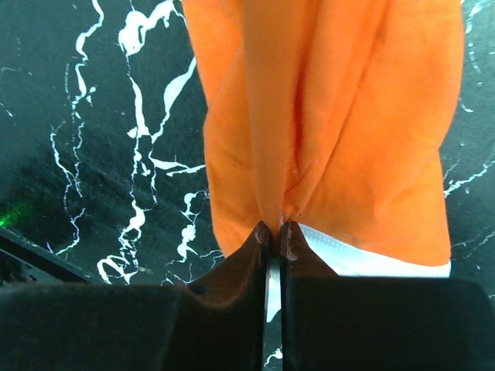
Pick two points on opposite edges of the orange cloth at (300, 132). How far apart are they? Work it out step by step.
True size ≈ 9.7 cm
Edge pixels: (204, 132), (445, 132)
Size in pixels = 445 - 204 = 241 px
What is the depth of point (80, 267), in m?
0.248
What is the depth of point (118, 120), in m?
0.172
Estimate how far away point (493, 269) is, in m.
0.169
